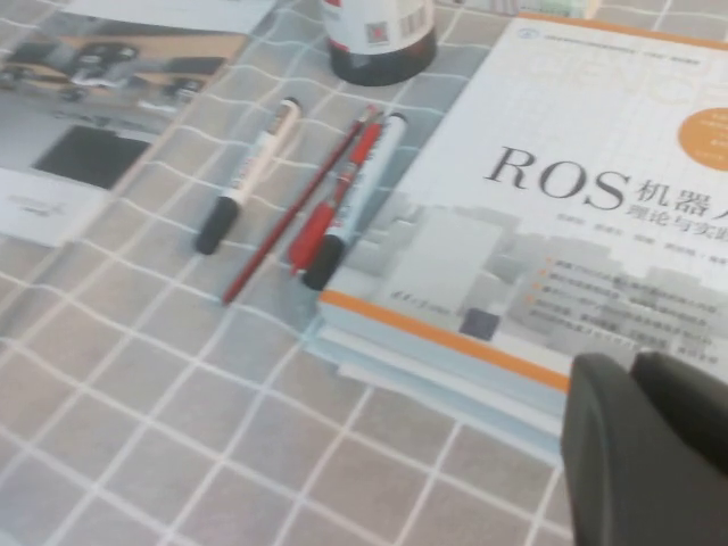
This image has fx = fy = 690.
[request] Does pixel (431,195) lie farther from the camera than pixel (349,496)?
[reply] yep
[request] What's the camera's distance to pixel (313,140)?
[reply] The z-distance from the camera to pixel (313,140) is 19 inches.
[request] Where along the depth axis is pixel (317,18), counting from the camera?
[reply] The distance between the lens and pixel (317,18) is 23 inches.
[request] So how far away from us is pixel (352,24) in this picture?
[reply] Pixel (352,24) lies at roughly 19 inches from the camera.
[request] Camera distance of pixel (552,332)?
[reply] Measured from the camera, pixel (552,332) is 12 inches away.
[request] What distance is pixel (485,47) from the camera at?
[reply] The photo places pixel (485,47) at a depth of 20 inches.
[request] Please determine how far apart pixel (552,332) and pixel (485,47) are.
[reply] Pixel (485,47) lies at a distance from pixel (552,332) of about 11 inches.
